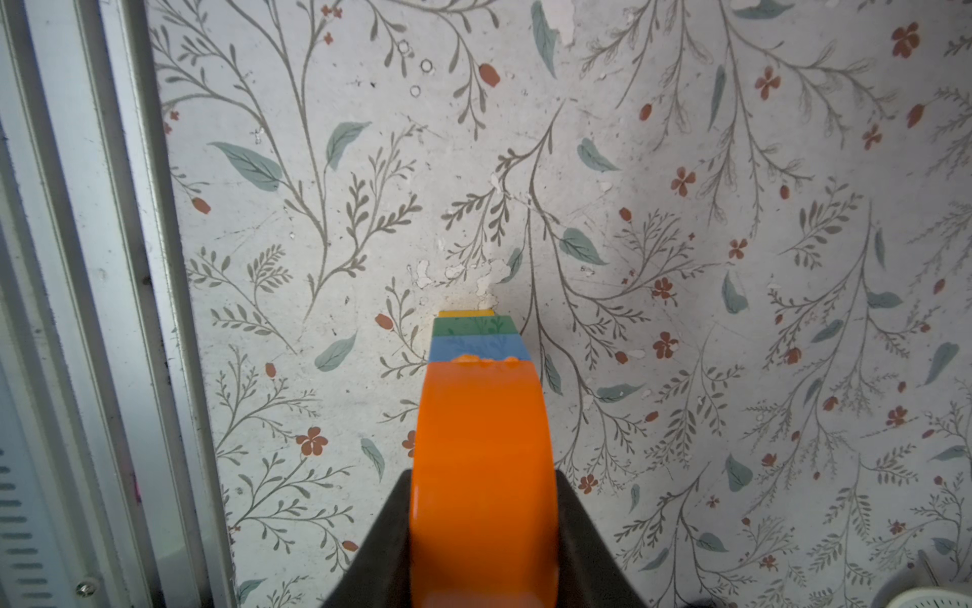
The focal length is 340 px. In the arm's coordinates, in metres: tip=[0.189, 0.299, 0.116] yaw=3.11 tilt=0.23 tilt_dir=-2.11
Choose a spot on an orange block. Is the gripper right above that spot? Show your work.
Orange block: pixel (484, 482)
Spot straight below the gripper: (484, 491)
Offset right in the image ~ -0.002 m
Offset up in the image ~ 0.016 m
Image right, in the arm's axes = (cos(yaw), sin(yaw)) = (cos(3.11), sin(3.11)) = (-1.000, 0.032)
Image up, in the arm's axes = (-sin(yaw), cos(yaw)) = (-0.032, -1.000)
Move = offset right * image right + offset up * image up = -0.002 * (-1.000, 0.032) + 0.016 * (-0.032, -1.000) = (0.001, -0.016) m
Goal = tip + move = (0.189, 0.299) + (0.001, -0.016) = (0.190, 0.283) m
Length of the move = sqrt(0.001**2 + (-0.016)**2) = 0.016 m
Lined up (within 0.02 m)? 0.016 < 0.02, so yes
